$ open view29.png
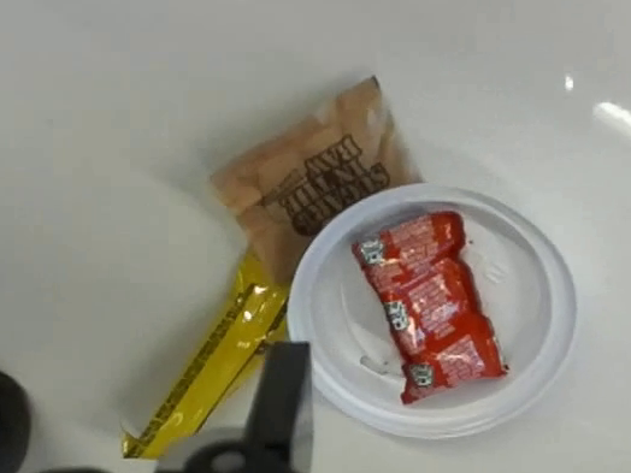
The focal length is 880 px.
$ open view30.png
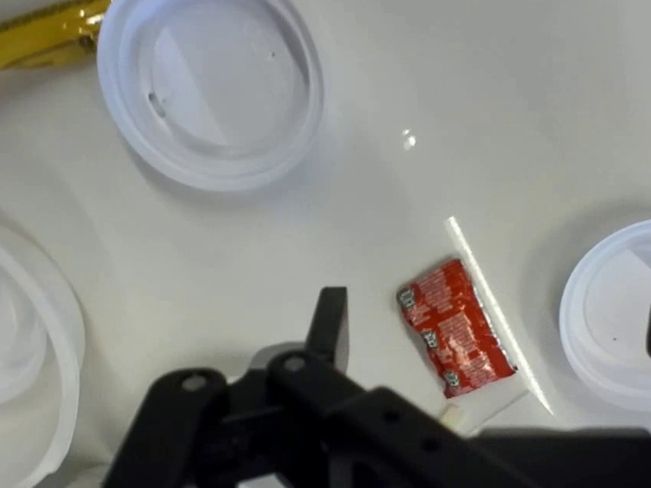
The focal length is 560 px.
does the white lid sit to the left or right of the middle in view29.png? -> right
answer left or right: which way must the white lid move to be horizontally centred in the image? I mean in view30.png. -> right
